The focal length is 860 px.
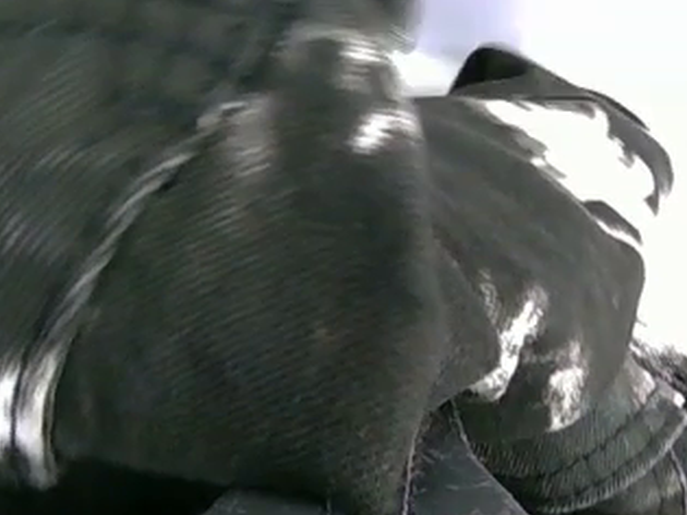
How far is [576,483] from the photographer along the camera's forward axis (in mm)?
150

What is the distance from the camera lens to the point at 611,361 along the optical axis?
15.2cm

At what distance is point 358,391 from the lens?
0.314 feet

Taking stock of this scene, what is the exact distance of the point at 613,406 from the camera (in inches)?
6.06

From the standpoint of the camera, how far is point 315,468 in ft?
0.299

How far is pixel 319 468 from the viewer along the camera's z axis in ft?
0.299

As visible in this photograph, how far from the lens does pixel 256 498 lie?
9.1cm

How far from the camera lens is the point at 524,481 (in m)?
0.144
